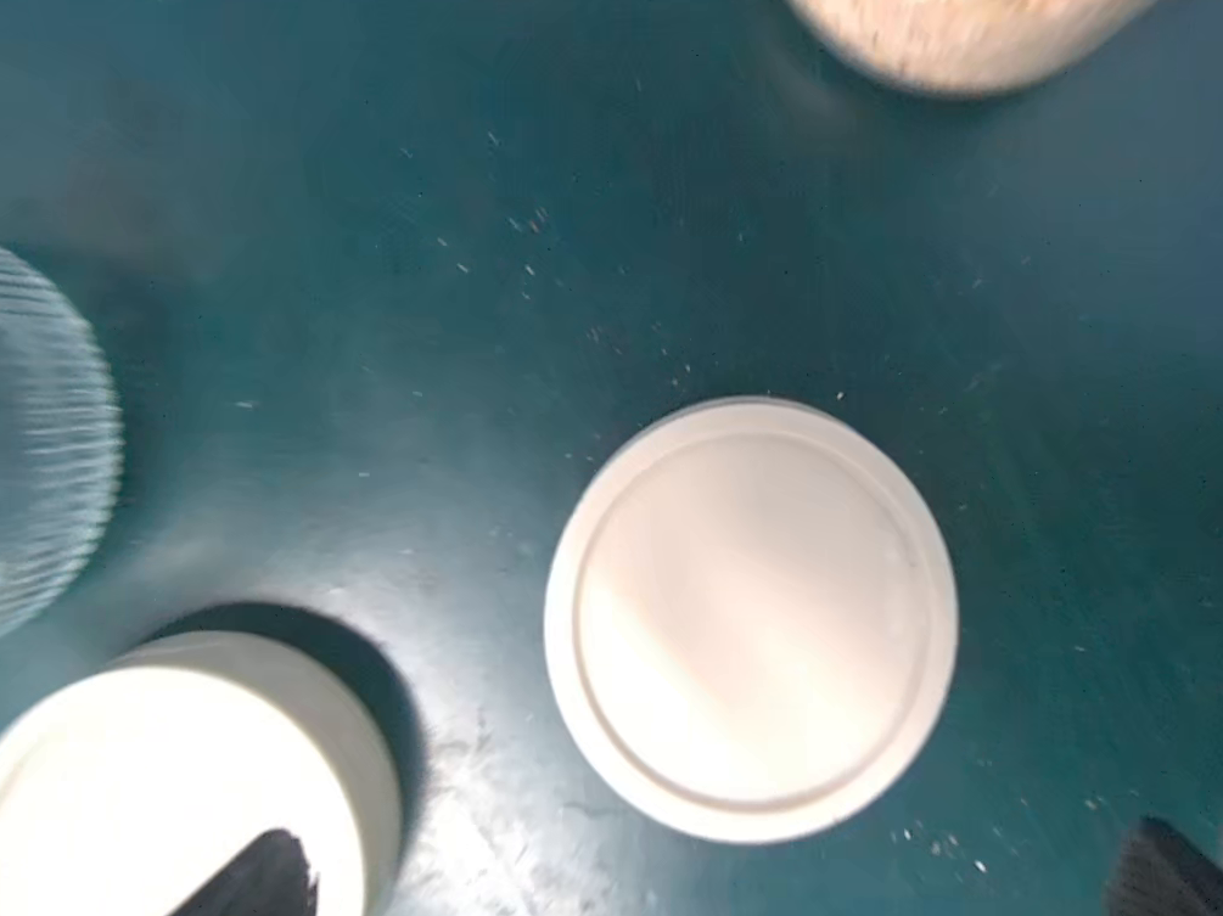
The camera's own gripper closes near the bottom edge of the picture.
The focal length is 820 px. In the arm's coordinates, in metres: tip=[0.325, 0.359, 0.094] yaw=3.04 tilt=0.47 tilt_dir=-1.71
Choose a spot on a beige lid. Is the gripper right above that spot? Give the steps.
Beige lid: at (749, 614)
Going straight down, the gripper lands at: (690, 688)
Error right in the image ≈ 0.012 m
Error up in the image ≈ 0.014 m
Image right, in the arm's axes = (cos(yaw), sin(yaw)) = (cos(3.04), sin(3.04)) = (-0.995, 0.101)
Image up, in the arm's axes = (-sin(yaw), cos(yaw)) = (-0.101, -0.995)
Move = error right * image right + error up * image up = 0.012 * (-0.995, 0.101) + 0.014 * (-0.101, -0.995) = (-0.013, -0.013) m
New position = tip + move = (0.325, 0.359) + (-0.013, -0.013) = (0.312, 0.346) m
Distance to move = sqrt((-0.013)^2 + (-0.013)^2) = 0.018 m
Lined up (within 0.02 m)? 0.018 < 0.02, so yes
